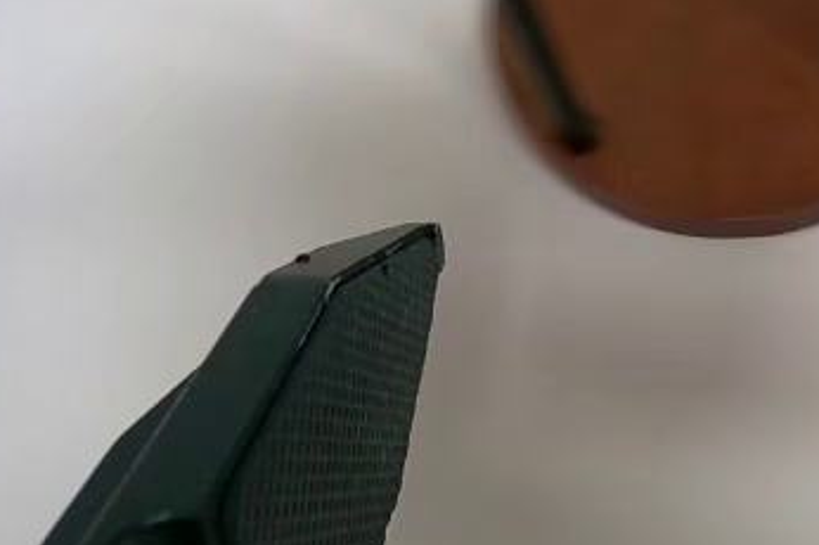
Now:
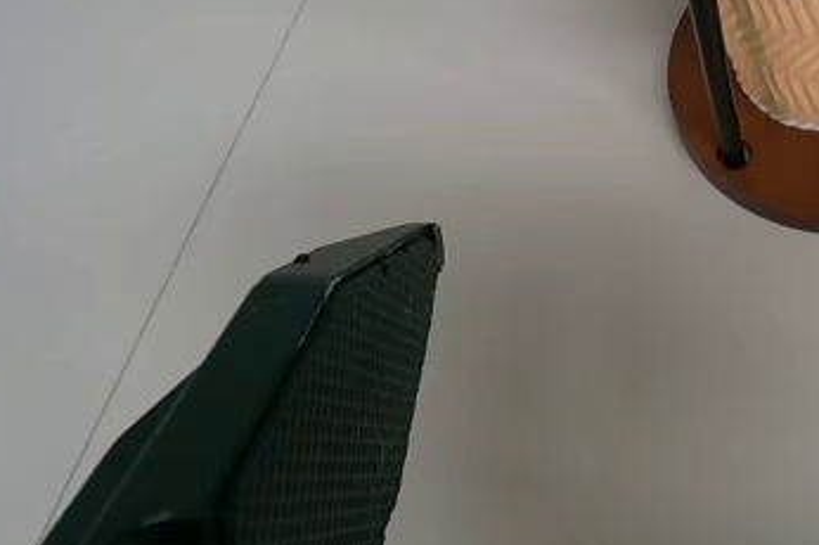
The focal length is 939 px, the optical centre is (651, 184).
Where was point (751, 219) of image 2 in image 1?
[615, 221]
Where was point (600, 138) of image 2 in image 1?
[409, 124]
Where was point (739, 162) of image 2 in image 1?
[589, 143]
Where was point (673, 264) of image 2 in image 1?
[513, 293]
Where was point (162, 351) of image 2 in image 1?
out of view
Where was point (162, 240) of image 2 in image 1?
out of view
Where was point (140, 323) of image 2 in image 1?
out of view
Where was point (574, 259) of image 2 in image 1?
hidden
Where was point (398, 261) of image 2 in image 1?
on the gripper
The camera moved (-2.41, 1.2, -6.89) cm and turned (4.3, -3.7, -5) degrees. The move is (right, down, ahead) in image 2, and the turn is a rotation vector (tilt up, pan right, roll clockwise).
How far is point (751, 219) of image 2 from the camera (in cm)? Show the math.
Same point in image 1: (615, 221)
Lens distortion: small
With the camera's turn undone = (615, 221) rotated by (-4.3, 3.7, 5) degrees = (669, 291)
Disparity in x = 669 - 751 = -82 px
Pixels from centre = 669 - 651 = 18 px
Depth = (focal length * move right - pixels from centre * move ahead) / disparity = (939 * (-2.41) - 18 * (-6.89)) / (-82) = (-2262.99 - (-124.02)) / (-82) = -2138.97 / (-82) = 26.1 cm
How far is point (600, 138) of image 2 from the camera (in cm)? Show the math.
Same point in image 1: (409, 124)
Lens distortion: small
With the camera's turn undone = (409, 124) rotated by (-4.3, 3.7, 5) degrees = (476, 177)
Disparity in x = 476 - 600 = -124 px
Pixels from centre = 476 - 651 = -175 px
Depth = (focal length * move right - pixels from centre * move ahead) / disparity = (939 * (-2.41) - (-175) * (-6.89)) / (-124) = (-2262.99 - 1205.75) / (-124) = -3468.74 / (-124) = 28.0 cm
